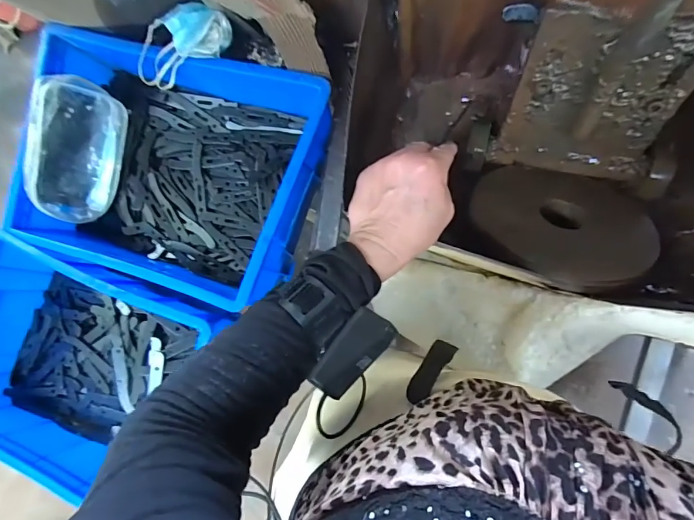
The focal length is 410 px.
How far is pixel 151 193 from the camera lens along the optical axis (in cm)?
63.0

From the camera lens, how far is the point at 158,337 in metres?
0.61

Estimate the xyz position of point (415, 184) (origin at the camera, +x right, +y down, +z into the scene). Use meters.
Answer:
(0.055, -0.061, 0.341)

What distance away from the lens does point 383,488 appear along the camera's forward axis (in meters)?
0.18

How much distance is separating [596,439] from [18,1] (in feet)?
2.32

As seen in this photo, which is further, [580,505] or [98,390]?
[98,390]

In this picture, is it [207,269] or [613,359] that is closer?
[207,269]

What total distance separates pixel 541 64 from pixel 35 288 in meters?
0.80

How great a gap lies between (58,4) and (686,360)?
1.50 meters

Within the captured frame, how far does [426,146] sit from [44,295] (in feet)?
2.25

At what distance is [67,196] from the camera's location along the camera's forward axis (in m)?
0.61

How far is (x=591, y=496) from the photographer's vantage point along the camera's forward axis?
0.16 m

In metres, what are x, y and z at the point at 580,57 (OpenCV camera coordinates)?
(0.215, -0.186, 0.398)

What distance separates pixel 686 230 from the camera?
1.729 feet

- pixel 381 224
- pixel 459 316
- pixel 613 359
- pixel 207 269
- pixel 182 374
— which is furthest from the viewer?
pixel 613 359

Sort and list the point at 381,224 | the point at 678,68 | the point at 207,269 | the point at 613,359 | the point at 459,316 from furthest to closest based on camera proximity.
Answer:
the point at 613,359 > the point at 207,269 > the point at 459,316 > the point at 678,68 > the point at 381,224

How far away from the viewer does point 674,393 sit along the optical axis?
110.8 cm

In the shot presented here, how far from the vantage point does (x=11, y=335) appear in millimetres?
655

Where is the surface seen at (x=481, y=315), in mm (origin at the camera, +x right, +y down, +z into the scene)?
(166, 71, 510)

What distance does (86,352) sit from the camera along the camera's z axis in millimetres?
638

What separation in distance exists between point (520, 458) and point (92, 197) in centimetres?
68.0

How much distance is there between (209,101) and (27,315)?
0.48m

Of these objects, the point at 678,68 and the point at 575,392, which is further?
the point at 575,392
